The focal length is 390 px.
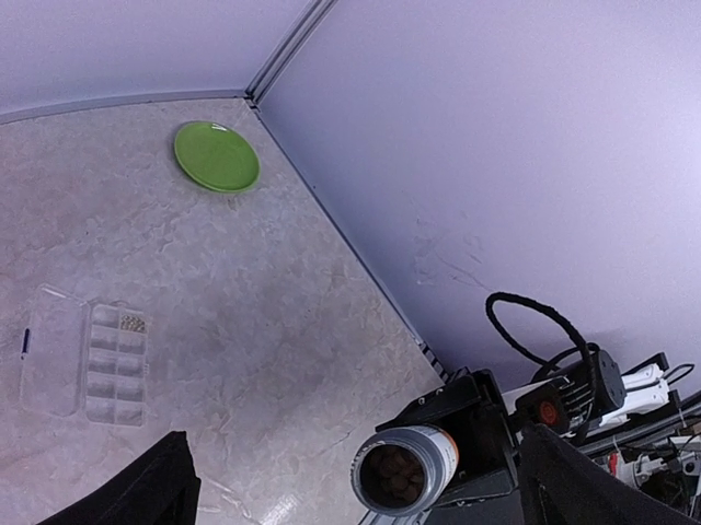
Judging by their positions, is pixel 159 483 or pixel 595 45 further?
pixel 595 45

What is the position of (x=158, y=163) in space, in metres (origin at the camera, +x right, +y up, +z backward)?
(-0.283, 0.146, -0.507)

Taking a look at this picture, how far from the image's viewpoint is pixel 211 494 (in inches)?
13.31

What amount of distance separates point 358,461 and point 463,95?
1.899 feet

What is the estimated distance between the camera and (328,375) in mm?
523

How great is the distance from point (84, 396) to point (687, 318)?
2.783 feet

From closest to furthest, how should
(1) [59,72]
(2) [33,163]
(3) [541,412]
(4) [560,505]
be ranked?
(4) [560,505], (3) [541,412], (2) [33,163], (1) [59,72]

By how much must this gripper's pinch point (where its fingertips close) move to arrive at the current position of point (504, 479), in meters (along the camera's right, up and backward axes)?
(0.105, -0.100, -0.132)

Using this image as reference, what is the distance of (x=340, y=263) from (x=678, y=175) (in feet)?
1.904

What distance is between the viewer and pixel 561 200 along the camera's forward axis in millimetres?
551

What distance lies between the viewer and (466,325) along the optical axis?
715mm

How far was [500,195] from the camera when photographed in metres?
0.605

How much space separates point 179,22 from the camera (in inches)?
18.86

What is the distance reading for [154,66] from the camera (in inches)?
20.84

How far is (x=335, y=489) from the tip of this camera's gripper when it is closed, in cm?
41.2

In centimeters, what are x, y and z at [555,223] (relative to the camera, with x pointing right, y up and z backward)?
(33.1, 6.4, -56.7)

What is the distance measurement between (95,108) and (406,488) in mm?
622

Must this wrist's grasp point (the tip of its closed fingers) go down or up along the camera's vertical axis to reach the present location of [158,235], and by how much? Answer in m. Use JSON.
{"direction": "up", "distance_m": 0.086}

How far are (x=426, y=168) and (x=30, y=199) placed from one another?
610 mm

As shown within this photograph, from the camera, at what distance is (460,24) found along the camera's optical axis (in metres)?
0.538

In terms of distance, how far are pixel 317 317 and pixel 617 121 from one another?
54.8 centimetres

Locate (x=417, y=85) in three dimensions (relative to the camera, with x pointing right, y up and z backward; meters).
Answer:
(0.114, 0.306, -0.615)

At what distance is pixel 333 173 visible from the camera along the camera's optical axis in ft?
2.501

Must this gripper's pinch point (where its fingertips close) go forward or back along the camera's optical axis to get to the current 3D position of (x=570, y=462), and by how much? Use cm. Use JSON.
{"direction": "back", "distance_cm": 2.6}

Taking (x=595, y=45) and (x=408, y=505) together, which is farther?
(x=595, y=45)

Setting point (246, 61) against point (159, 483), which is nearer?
point (159, 483)

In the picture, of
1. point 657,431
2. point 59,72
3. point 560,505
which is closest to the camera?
point 560,505
